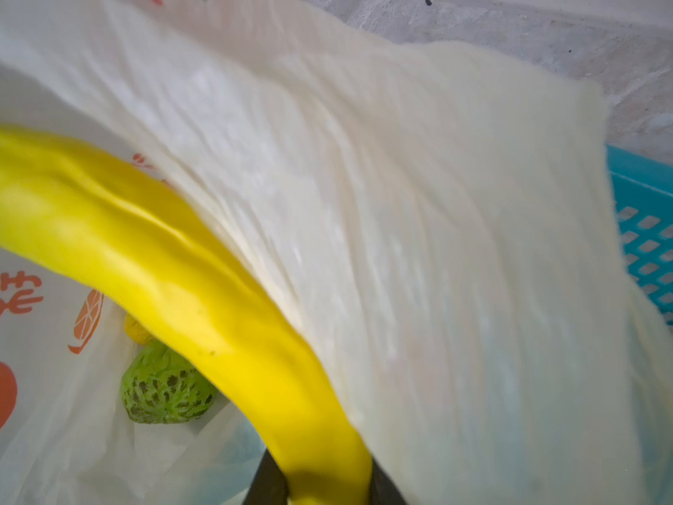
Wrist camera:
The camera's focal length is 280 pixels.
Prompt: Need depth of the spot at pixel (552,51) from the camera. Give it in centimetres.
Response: 31.3 centimetres

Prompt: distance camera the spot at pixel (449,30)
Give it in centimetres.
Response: 35.4 centimetres

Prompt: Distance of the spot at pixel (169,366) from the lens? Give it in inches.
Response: 8.5 inches

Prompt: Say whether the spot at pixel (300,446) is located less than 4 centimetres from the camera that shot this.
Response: nope

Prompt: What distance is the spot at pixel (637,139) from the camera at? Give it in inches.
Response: 10.3 inches

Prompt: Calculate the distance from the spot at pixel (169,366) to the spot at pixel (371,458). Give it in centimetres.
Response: 20.2 centimetres

